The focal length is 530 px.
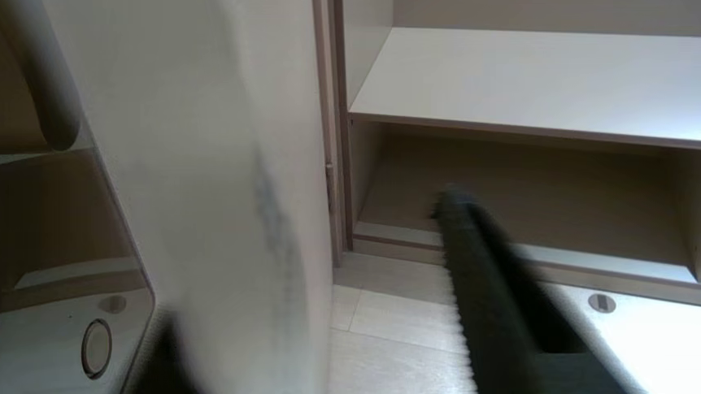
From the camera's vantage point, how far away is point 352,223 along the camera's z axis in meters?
1.268

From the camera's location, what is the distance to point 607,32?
1371 millimetres

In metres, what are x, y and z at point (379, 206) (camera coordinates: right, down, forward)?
(0.068, 0.025, 1.367)

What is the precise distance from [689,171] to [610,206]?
7.21 inches

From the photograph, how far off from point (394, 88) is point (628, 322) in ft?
2.351

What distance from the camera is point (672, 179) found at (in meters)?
1.358

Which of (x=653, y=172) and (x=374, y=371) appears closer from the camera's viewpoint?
(x=374, y=371)

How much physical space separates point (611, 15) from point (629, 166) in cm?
42.0

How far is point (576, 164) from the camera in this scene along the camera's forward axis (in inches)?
60.16

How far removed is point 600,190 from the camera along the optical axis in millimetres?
1441

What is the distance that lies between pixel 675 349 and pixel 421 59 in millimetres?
832

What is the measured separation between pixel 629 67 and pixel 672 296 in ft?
1.693

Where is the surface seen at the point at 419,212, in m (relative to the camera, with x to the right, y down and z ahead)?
(0.167, 0.039, 1.356)

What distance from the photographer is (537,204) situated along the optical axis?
1.392m

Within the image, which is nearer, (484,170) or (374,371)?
(374,371)

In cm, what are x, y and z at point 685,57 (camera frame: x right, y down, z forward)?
(74.5, -31.1, 127.0)

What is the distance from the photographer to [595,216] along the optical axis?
4.463 feet

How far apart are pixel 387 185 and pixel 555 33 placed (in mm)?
560

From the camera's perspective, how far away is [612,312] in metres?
1.210

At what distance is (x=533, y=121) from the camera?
1.069 metres
